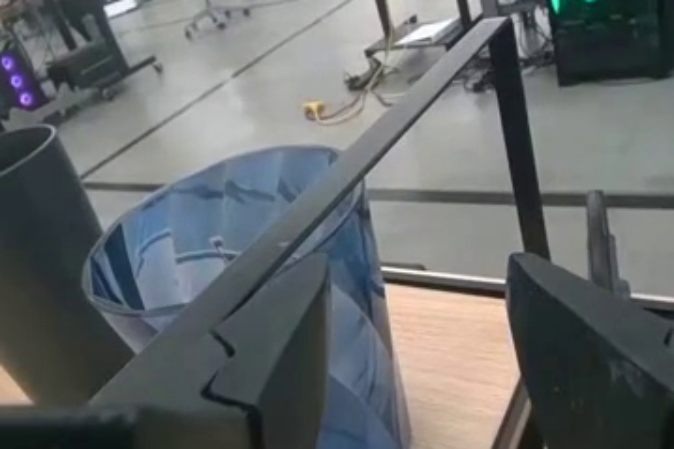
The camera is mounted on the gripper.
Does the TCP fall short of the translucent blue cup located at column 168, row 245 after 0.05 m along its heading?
yes
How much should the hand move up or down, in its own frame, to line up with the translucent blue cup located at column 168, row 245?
0.045 m down
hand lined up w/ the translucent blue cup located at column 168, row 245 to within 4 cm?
no
